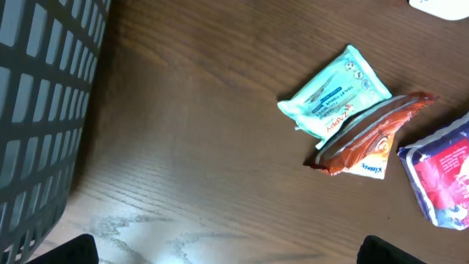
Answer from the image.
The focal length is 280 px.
the purple packet L/R: right
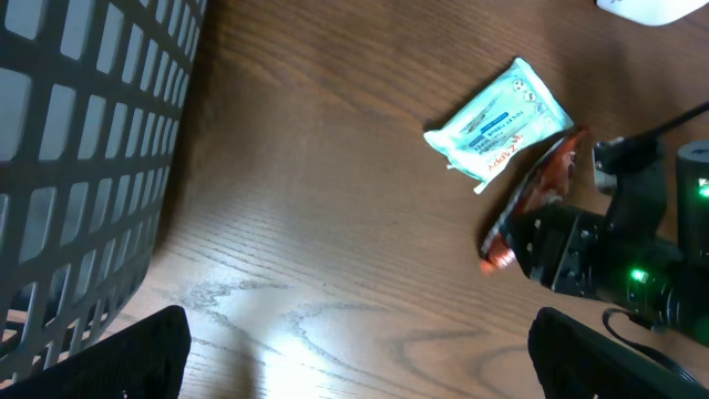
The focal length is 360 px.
the packet @ (x=513, y=115) L/R: right
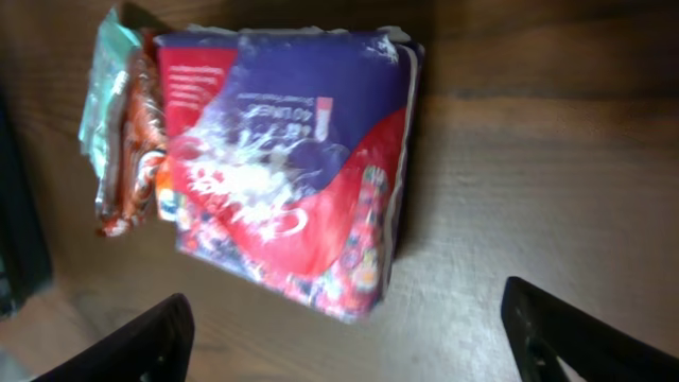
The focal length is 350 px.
the teal packet L/R: left
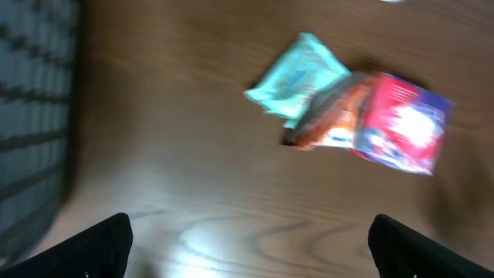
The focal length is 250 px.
the teal packet L/R: right
